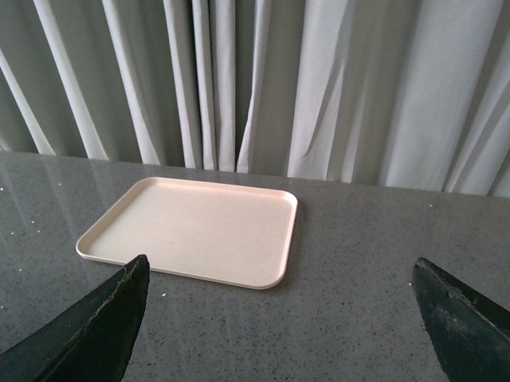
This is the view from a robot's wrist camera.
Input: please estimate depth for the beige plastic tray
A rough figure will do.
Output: Approximately 490 mm.
